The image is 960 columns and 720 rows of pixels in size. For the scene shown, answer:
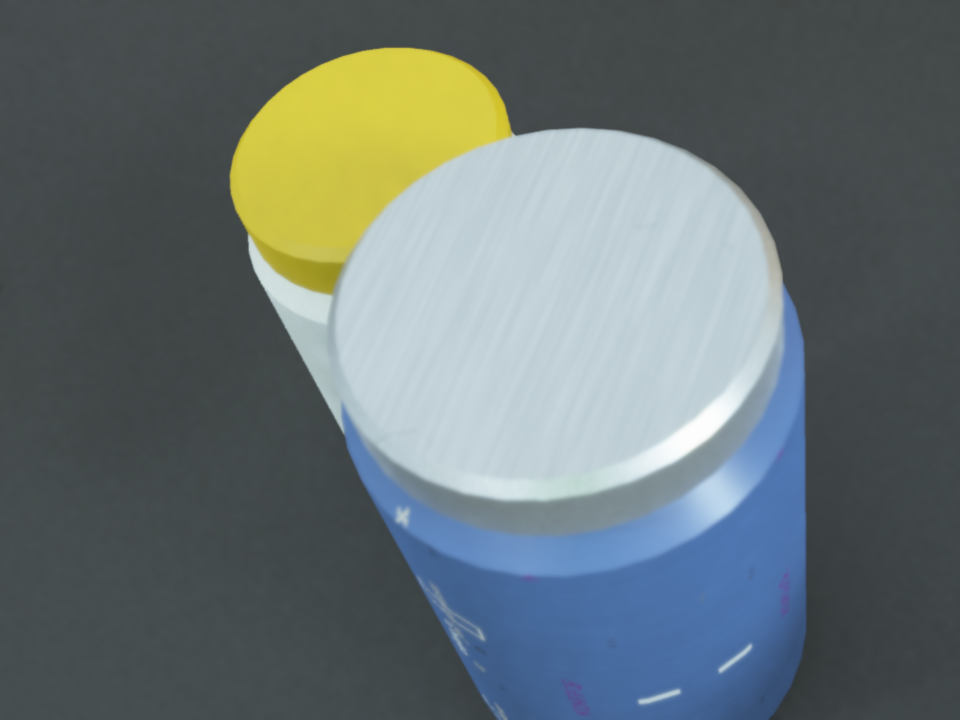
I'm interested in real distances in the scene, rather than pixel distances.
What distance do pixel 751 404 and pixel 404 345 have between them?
5.2cm

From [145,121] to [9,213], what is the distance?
5.2 cm

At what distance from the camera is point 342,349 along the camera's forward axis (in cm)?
20.2

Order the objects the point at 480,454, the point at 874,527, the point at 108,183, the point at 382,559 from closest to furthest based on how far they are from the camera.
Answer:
the point at 480,454
the point at 874,527
the point at 382,559
the point at 108,183

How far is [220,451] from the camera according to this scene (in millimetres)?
352

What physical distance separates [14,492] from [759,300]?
0.782 feet

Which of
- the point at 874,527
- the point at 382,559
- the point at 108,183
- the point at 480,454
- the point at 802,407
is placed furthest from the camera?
the point at 108,183

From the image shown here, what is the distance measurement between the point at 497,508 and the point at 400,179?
0.092 metres

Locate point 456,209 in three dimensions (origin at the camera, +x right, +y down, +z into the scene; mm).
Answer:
(-4, -24, 213)

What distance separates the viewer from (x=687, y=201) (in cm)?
20.5

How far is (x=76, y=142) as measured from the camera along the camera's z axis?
43.3 centimetres

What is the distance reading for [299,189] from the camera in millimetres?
262

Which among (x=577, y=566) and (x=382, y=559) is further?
(x=382, y=559)

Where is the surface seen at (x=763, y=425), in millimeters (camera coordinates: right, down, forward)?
(42, 10, 199)

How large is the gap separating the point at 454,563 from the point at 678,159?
0.237 feet

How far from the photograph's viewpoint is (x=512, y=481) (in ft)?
0.601

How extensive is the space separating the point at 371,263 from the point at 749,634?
0.094 m

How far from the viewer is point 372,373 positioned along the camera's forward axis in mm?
198

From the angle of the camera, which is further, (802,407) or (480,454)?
(802,407)

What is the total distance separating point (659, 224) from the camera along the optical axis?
8.01 inches

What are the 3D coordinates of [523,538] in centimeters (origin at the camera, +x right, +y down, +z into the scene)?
(0.6, 2.6, 19.6)

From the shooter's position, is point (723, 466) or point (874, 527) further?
point (874, 527)

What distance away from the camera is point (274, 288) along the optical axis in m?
0.274
